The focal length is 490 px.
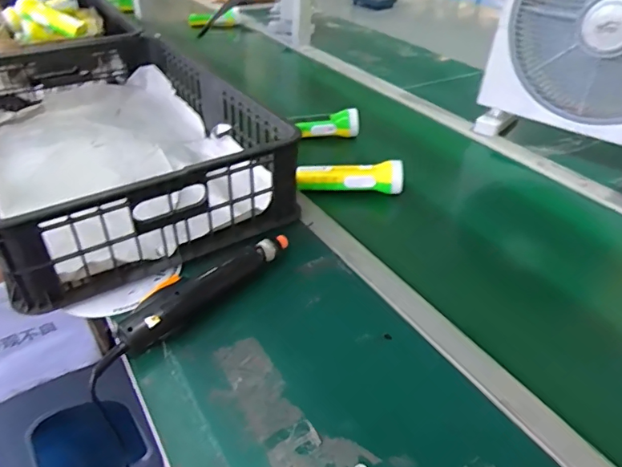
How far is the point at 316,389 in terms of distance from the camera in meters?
0.506

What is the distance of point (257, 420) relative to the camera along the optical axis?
472 millimetres

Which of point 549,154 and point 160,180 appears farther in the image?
point 549,154

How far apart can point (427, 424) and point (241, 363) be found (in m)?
0.200

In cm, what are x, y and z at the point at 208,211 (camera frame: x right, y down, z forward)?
(-13.6, -2.9, 64.3)

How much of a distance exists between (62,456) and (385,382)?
1.059m

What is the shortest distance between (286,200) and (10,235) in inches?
13.98

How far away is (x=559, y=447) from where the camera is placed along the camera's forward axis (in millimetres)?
463

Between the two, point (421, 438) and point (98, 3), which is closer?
point (421, 438)

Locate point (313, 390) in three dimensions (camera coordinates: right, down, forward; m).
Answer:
(0.002, 0.162, 0.505)

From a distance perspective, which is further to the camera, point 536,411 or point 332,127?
point 332,127

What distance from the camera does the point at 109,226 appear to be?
22.24 inches

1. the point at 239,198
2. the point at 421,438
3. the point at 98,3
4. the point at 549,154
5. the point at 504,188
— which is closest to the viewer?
the point at 421,438

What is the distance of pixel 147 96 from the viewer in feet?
3.525

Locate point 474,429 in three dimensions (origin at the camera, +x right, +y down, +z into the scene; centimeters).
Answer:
(15.5, 18.7, 47.2)

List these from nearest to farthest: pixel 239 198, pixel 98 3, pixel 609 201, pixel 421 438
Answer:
pixel 421 438, pixel 239 198, pixel 609 201, pixel 98 3

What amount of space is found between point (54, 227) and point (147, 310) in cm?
13.6

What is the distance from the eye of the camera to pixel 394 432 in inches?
18.47

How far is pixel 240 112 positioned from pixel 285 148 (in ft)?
0.692

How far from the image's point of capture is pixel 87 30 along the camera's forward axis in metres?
1.154

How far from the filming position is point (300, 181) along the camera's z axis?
810mm

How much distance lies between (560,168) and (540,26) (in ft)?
0.872

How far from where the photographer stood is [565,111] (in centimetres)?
95.1
